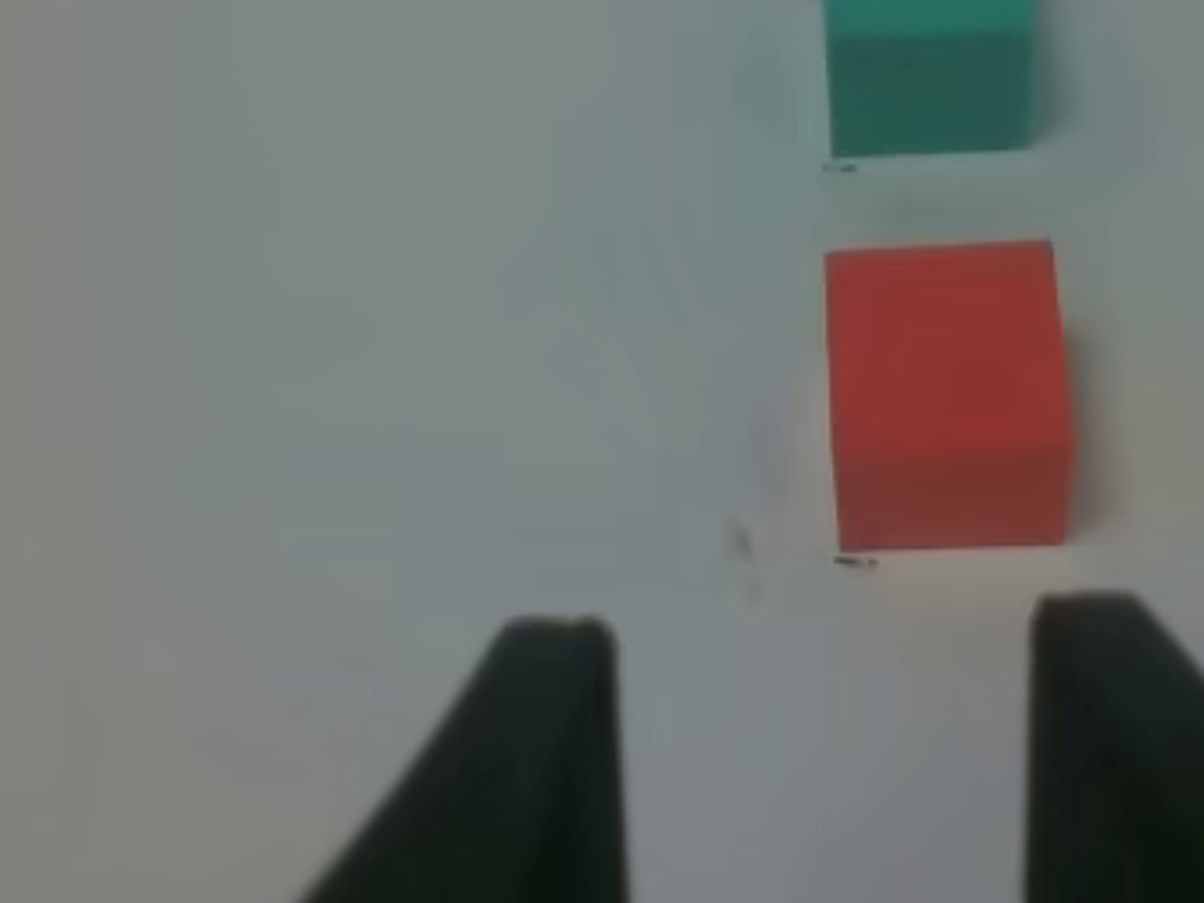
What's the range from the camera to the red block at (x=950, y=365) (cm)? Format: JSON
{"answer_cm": 35.4}
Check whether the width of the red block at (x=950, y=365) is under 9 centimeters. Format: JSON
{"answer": true}
